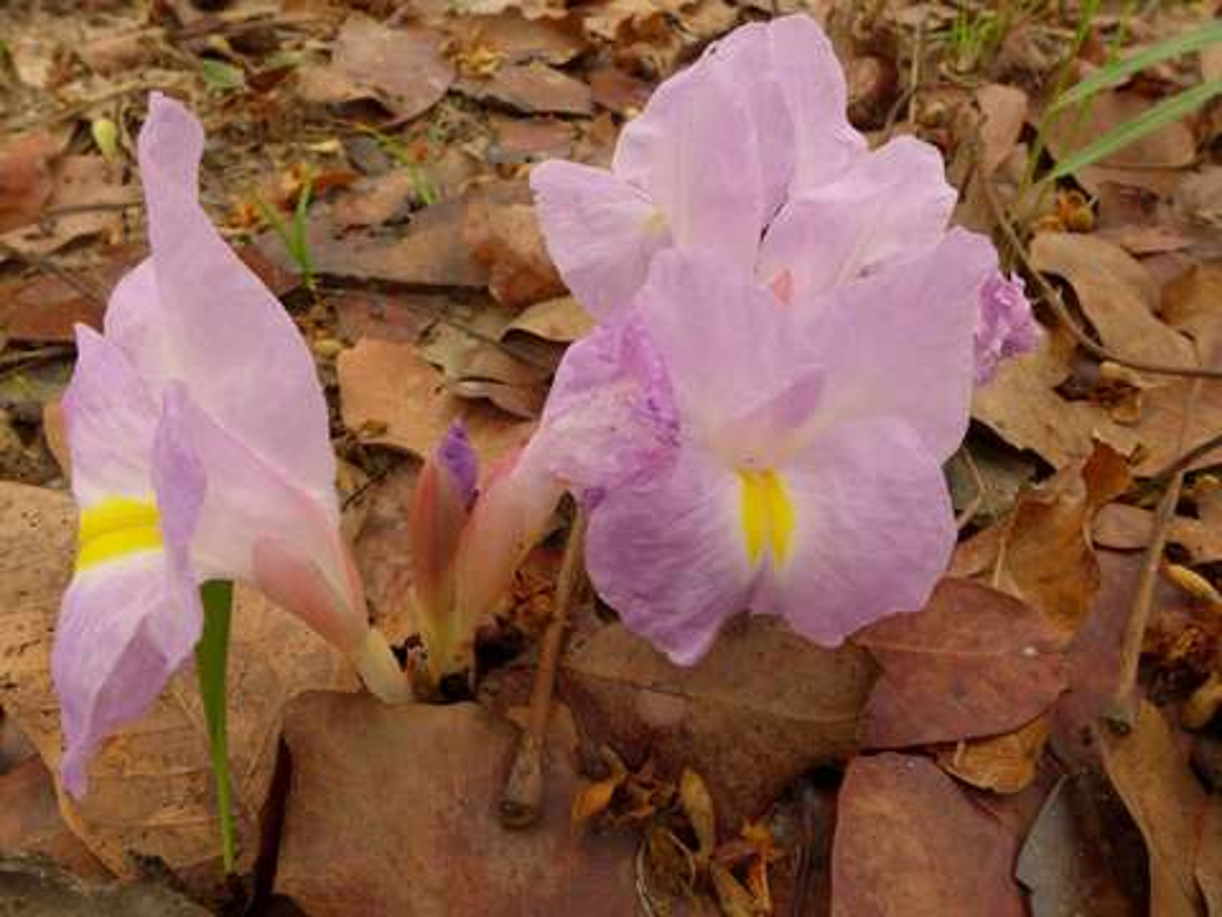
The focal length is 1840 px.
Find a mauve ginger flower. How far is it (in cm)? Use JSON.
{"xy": [194, 467], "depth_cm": 20.1}
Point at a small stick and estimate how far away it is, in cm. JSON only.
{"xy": [1144, 597], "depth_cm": 27.7}
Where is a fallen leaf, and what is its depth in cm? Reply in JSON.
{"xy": [721, 709], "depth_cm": 24.5}
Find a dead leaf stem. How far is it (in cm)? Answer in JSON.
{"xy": [543, 691], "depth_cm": 24.8}
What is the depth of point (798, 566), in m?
0.222
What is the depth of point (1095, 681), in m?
0.271
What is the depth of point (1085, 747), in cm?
26.3
